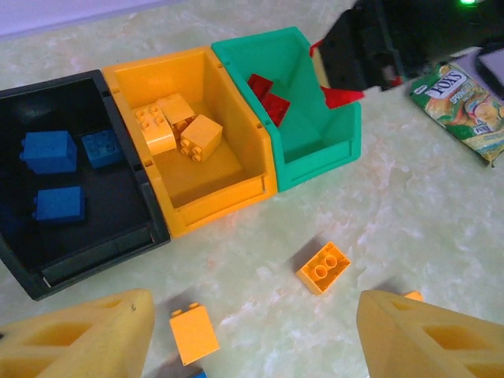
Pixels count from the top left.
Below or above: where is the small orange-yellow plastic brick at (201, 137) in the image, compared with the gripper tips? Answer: above
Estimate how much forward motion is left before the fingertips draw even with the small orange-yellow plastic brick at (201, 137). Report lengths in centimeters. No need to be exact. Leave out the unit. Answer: 26
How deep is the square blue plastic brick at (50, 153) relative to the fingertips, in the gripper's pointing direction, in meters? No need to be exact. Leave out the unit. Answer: 0.21
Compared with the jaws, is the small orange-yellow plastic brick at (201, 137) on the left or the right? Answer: left
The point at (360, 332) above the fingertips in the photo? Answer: no
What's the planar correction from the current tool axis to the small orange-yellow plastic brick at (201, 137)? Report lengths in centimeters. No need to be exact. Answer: left: 6, then down: 5
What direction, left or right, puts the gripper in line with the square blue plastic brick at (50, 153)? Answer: left
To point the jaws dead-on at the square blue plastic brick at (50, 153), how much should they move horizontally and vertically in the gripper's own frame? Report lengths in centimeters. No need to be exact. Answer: left: 21, then down: 5
